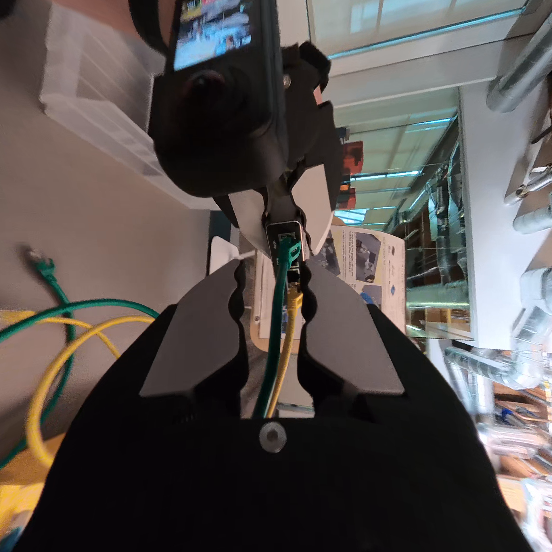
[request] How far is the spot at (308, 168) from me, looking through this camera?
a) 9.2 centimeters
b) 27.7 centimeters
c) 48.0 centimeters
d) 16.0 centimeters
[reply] d
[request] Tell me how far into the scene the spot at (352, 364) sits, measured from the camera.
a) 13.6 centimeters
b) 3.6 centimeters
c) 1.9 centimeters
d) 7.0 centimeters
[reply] d
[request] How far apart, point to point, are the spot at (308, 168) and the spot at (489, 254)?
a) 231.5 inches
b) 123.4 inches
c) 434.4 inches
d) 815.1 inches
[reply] b
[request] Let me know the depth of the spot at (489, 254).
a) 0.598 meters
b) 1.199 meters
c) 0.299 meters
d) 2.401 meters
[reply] d
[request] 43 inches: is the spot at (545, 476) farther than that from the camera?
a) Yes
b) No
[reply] a
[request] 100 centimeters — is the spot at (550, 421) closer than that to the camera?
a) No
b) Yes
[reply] a
